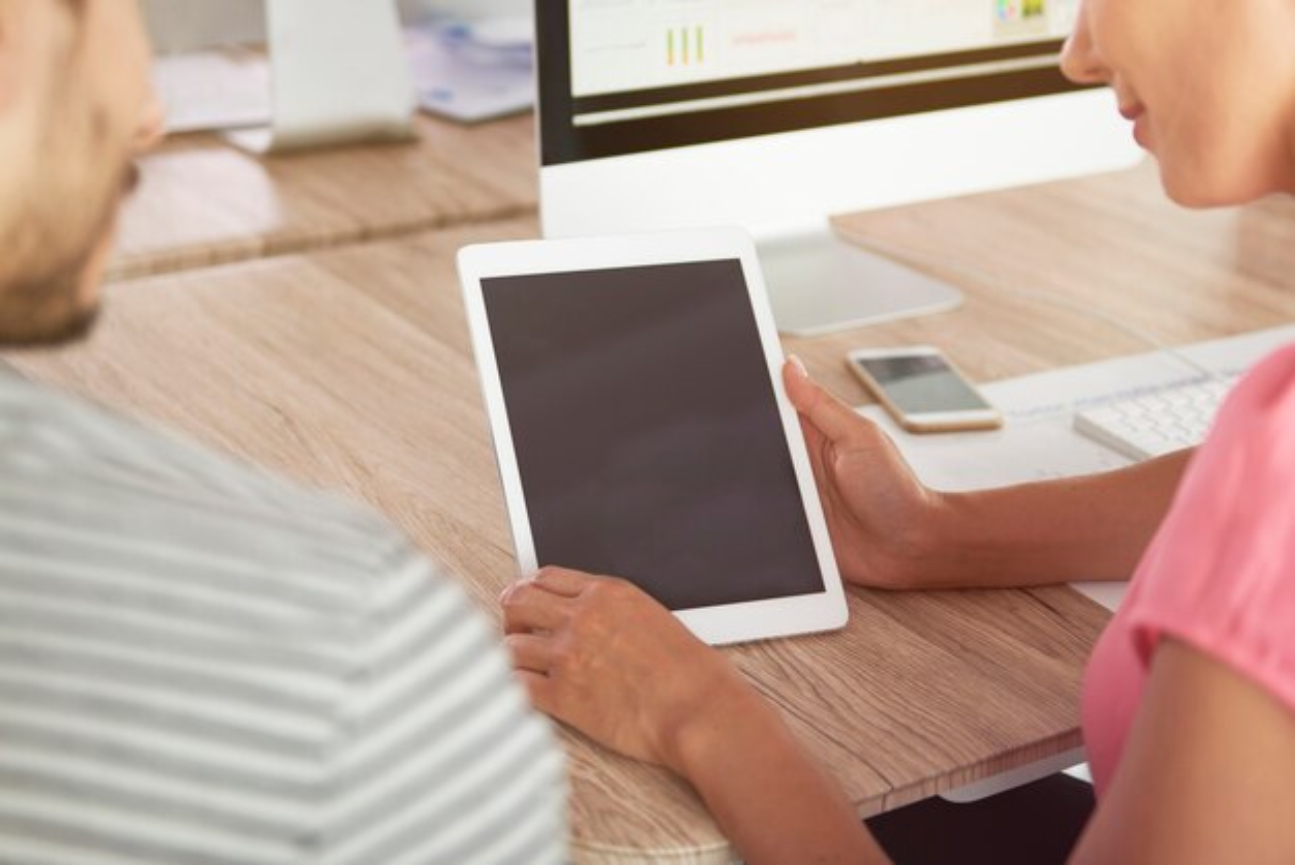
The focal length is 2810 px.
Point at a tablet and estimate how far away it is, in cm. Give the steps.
Pixel: (654, 425)
Endpoints: (530, 243), (791, 632)
Apparent size = √((791 − 530)² + (632 − 243)²) = 468 px
Real size ≈ 28.7 cm
Distance = focal length × real size / apparent size = 2810 × 28.7 / 468 = 172.3 cm
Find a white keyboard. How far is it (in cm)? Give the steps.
Pixel: (1157, 419)
Endpoints: (1078, 431), (1236, 381)
Apparent size = √((1236 − 1078)² + (431 − 381)²) = 166 px
Real size ≈ 11.3 cm
Distance = focal length × real size / apparent size = 2810 × 11.3 / 166 = 191.3 cm
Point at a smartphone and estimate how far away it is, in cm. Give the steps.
Pixel: (923, 390)
Endpoints: (849, 354), (1002, 425)
Apparent size = √((1002 − 849)² + (425 − 354)²) = 169 px
Real size ≈ 11.7 cm
Distance = focal length × real size / apparent size = 2810 × 11.7 / 169 = 194.5 cm
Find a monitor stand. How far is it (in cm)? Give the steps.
Pixel: (840, 284)
Endpoints: (762, 267), (960, 303)
Apparent size = √((960 − 762)² + (303 − 267)²) = 201 px
Real size ≈ 15.4 cm
Distance = focal length × real size / apparent size = 2810 × 15.4 / 201 = 215.3 cm
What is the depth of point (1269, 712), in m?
1.364
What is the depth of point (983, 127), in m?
2.152
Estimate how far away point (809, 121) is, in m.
2.061
